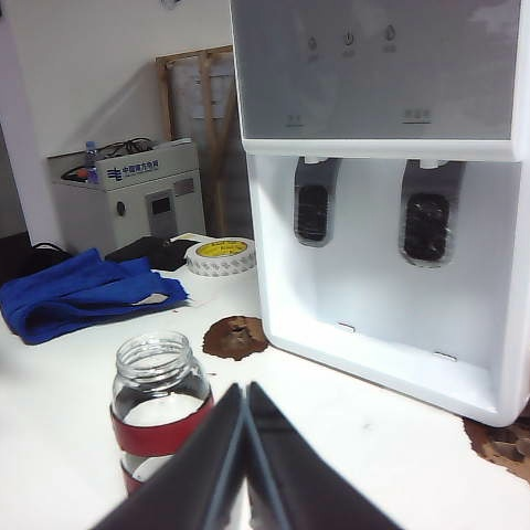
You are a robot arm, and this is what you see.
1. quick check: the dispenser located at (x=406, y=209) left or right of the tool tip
right
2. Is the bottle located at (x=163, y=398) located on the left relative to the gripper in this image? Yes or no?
yes
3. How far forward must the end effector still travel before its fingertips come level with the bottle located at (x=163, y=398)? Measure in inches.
around 5in
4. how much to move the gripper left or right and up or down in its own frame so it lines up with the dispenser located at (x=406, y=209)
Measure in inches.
5in to the right / 3in down
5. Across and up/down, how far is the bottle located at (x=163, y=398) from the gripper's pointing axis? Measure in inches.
1in to the left / 5in down
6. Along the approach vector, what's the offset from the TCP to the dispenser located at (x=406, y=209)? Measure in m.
around 0.27m
